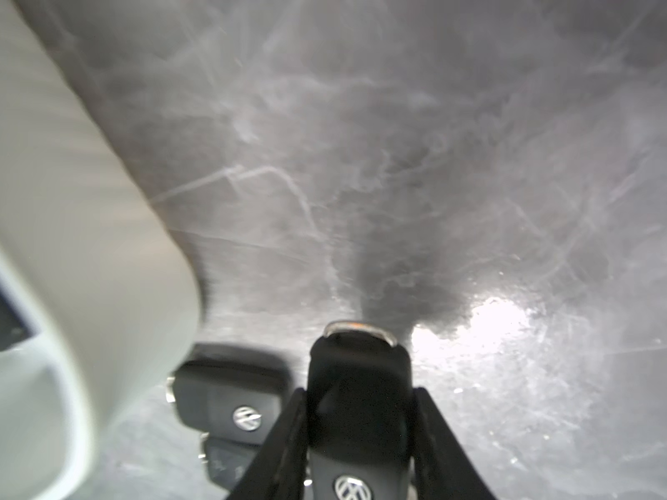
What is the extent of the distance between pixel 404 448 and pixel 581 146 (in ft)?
0.35

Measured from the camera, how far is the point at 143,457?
0.19m

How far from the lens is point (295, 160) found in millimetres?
119

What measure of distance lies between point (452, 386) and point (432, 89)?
11.5 cm

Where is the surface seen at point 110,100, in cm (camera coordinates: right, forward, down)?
(-10.3, 13.4, -6.5)

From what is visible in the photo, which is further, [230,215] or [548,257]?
[230,215]

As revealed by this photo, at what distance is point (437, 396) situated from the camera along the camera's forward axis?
126mm

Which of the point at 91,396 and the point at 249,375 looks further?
the point at 249,375

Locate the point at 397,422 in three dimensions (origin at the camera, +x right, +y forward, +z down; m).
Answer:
(0.017, 0.073, 0.042)

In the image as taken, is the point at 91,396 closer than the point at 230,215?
Yes

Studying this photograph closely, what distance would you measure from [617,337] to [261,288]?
149mm

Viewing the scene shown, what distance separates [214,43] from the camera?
4.57 inches

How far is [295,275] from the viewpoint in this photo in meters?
0.13

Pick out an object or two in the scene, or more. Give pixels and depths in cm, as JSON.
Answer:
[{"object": "black car key", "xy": [358, 390], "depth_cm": 7.6}]

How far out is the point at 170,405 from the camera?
172mm

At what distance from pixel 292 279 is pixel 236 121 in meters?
0.07

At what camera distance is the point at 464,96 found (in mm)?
97

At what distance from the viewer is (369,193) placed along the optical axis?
0.373ft
